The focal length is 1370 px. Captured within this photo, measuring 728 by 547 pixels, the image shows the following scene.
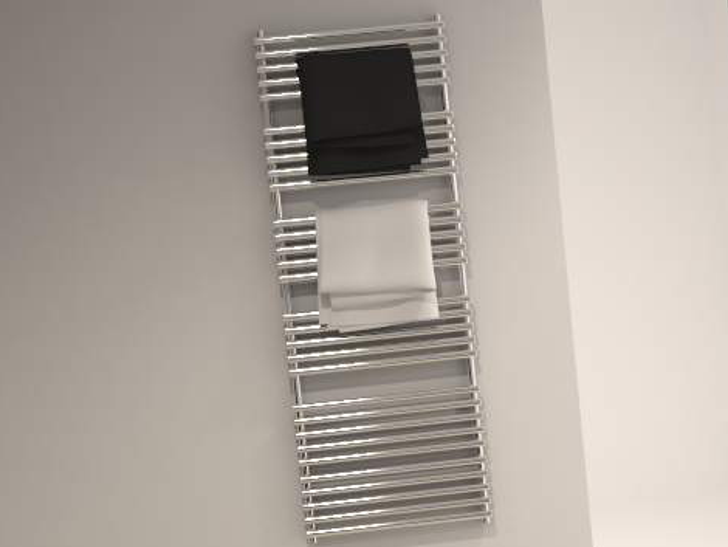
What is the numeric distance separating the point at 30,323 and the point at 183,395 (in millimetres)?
419

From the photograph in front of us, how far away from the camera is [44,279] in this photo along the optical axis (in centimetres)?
345

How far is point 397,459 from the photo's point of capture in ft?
11.4

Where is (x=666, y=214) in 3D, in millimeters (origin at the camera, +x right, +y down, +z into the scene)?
(1447, -281, 6515)

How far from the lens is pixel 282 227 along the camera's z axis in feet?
11.2

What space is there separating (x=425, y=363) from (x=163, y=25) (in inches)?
41.9

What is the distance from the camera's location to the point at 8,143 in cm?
344

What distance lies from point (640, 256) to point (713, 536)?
1.49 meters

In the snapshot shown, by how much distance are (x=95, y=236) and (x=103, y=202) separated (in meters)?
0.09

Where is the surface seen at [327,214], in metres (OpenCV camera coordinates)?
(-0.09, -0.14, 3.41)

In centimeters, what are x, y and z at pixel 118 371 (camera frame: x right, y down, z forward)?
(-61, 25, 346)

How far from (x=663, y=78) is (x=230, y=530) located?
3840mm

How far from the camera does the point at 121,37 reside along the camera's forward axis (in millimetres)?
3441

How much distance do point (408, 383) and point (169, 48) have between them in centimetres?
103

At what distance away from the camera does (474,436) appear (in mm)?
3470

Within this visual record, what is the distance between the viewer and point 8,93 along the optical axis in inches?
135

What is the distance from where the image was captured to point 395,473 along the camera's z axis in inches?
136

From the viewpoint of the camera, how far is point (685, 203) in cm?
652
